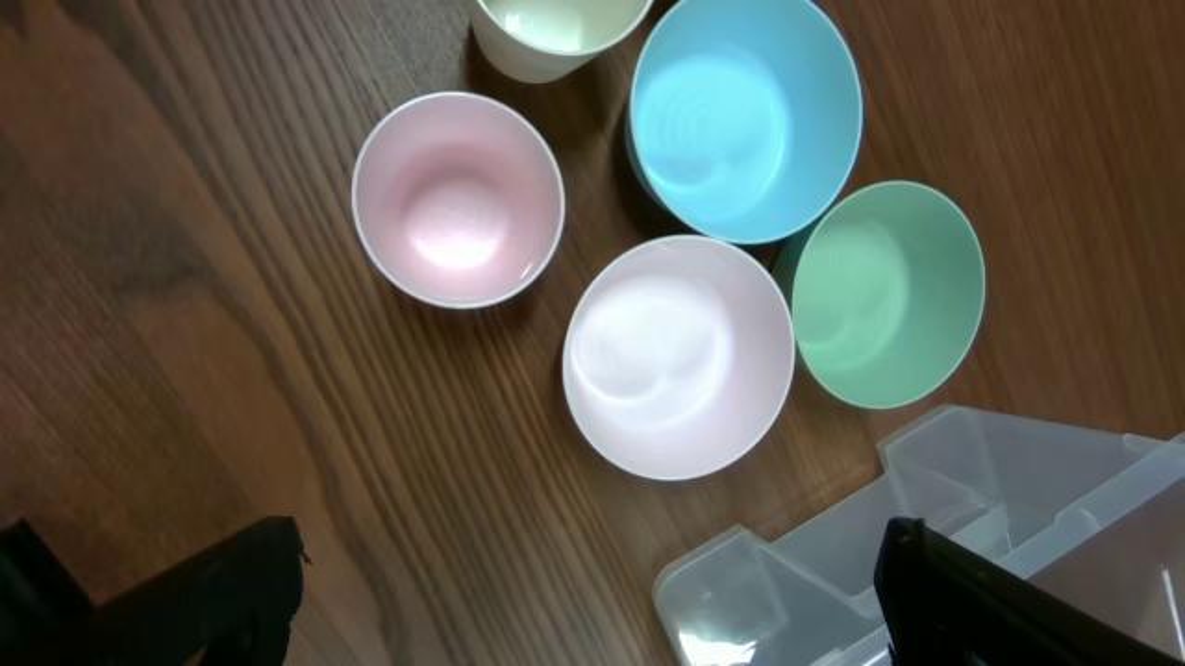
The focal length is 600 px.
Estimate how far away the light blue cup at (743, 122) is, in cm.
29.6
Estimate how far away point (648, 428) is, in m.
0.330
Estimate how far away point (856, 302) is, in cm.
35.8
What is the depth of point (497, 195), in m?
0.296
